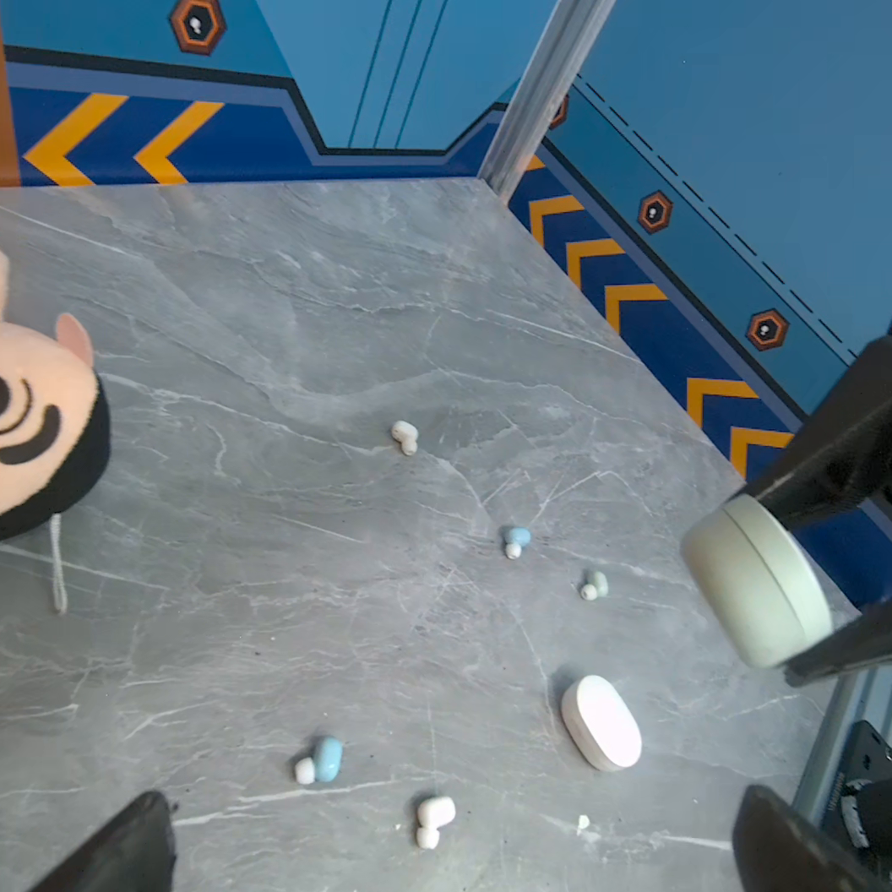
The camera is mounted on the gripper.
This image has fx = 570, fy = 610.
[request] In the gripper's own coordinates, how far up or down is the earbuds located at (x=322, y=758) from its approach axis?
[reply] Down by 16.7 centimetres
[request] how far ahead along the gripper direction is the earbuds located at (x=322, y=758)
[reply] 15.3 centimetres
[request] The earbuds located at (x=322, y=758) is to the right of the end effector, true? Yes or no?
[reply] No
